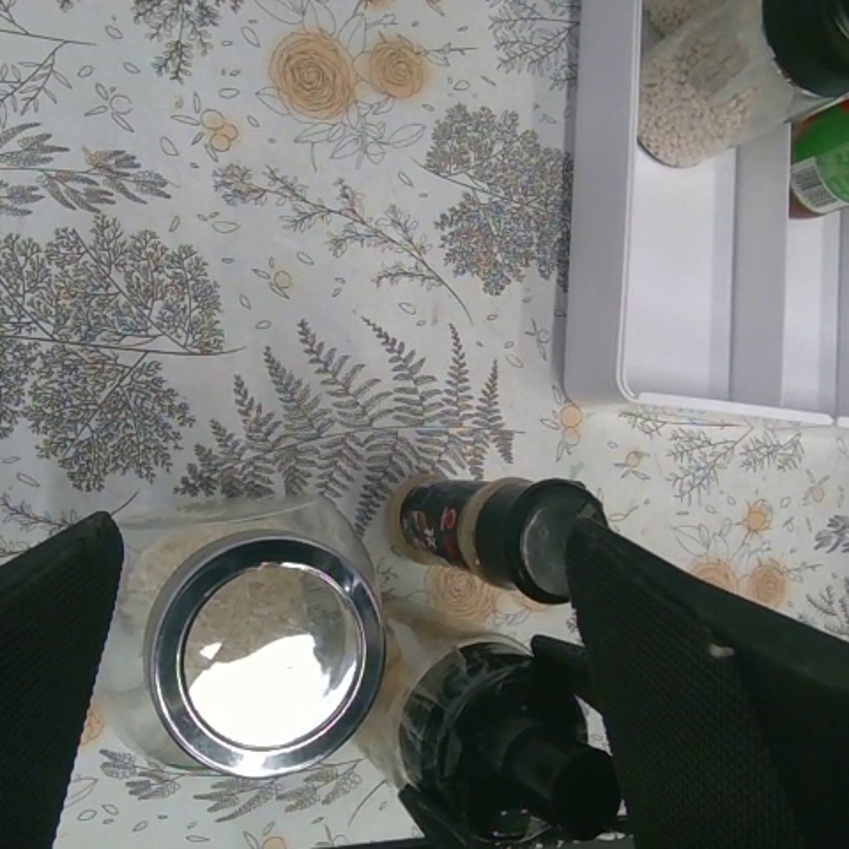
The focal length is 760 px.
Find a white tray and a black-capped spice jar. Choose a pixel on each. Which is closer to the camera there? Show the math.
White tray: at (752, 313), depth ≈ 39.7 cm
Black-capped spice jar: at (487, 529), depth ≈ 25.7 cm
Depths: 25.7 < 39.7
Closer to the camera: black-capped spice jar
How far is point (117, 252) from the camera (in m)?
0.30
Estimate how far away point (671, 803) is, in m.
0.10
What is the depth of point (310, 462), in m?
0.33
